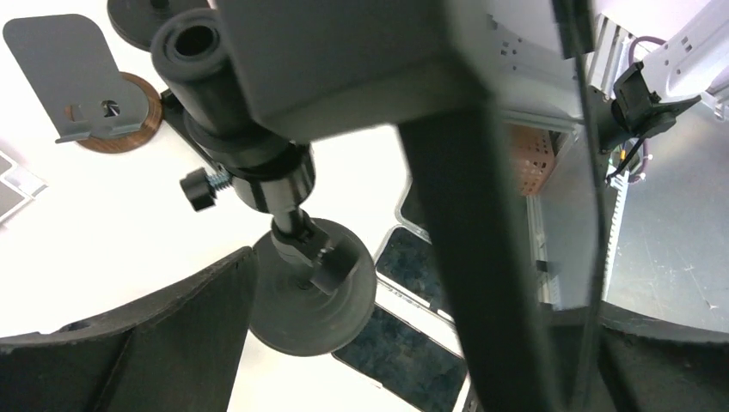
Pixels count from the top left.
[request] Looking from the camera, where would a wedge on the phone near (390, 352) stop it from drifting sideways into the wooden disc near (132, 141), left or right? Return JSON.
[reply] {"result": "left"}
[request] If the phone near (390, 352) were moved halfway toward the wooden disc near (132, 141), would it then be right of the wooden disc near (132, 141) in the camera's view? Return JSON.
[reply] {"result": "yes"}
